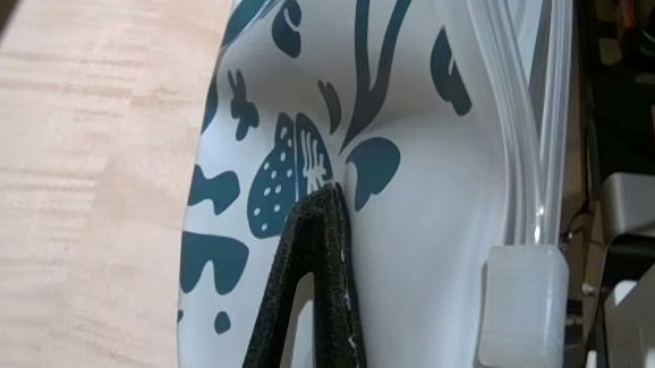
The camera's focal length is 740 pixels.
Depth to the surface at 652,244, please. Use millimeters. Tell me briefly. Looking through the camera, the surface at 652,244 is about 501mm away.
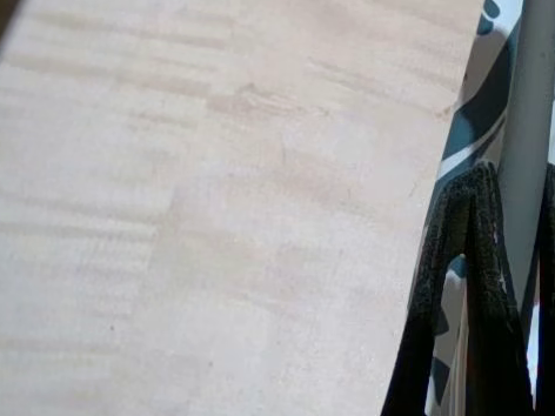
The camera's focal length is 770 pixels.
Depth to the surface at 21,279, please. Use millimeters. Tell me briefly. Looking through the camera, the surface at 21,279 is about 275mm away.
